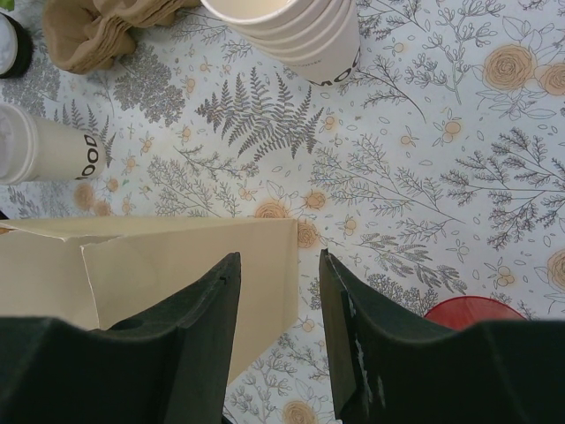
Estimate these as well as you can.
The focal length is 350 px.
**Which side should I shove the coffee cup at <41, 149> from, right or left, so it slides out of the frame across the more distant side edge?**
Left

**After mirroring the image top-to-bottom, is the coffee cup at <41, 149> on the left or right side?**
Left

